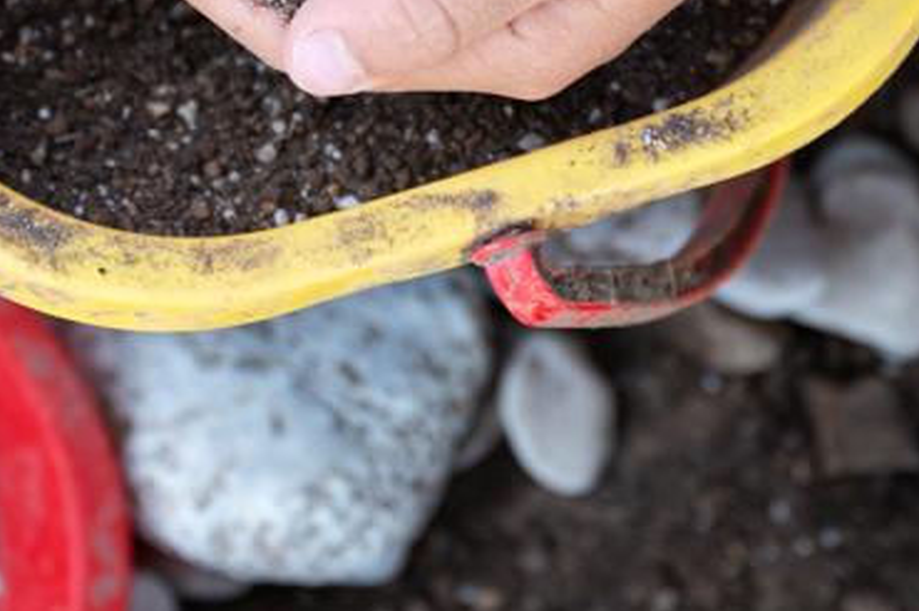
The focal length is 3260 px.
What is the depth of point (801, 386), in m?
0.617
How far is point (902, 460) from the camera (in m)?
0.607
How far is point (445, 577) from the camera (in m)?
0.613
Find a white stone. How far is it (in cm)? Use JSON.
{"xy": [299, 428], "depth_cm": 59.0}
